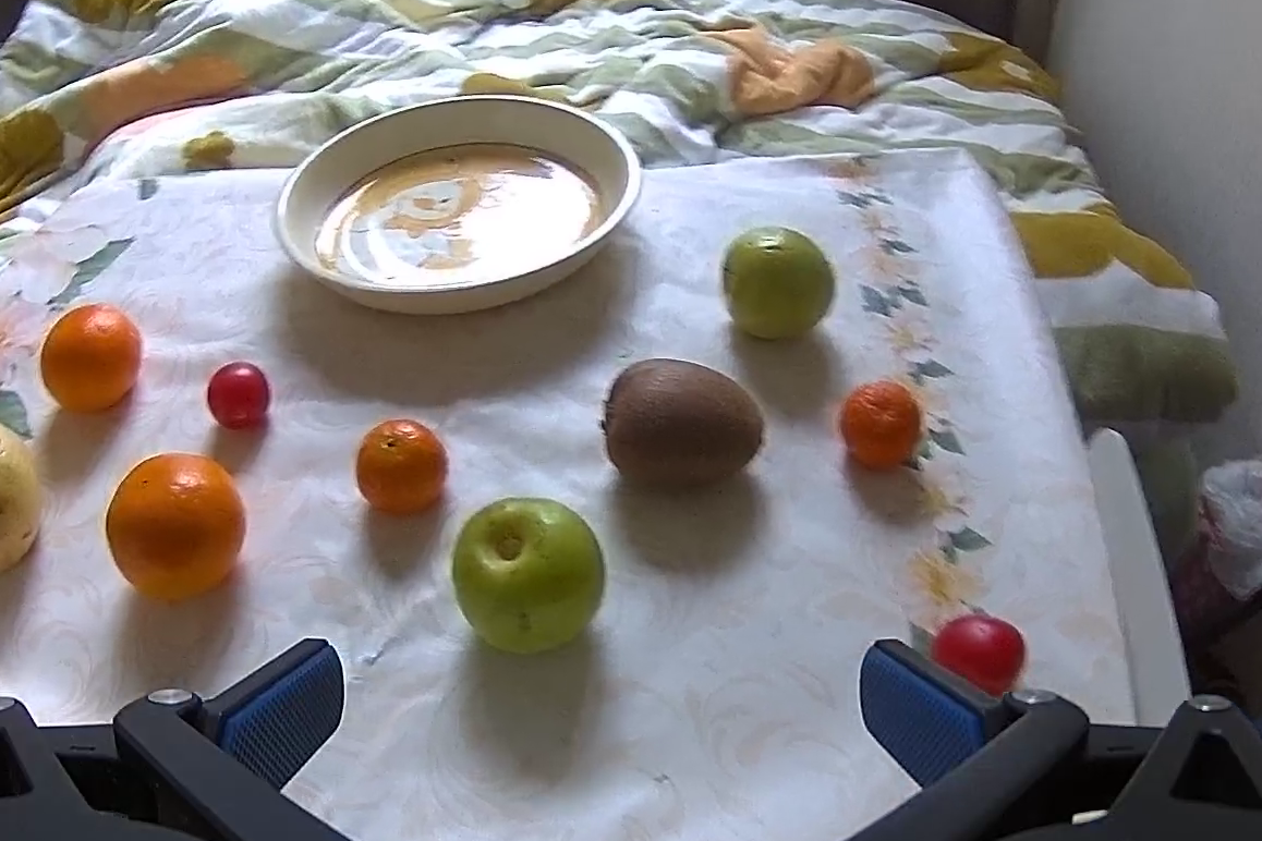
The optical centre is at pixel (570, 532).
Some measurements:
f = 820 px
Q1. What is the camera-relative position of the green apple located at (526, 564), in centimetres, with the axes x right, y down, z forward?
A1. (-2.1, 3.5, 25.6)

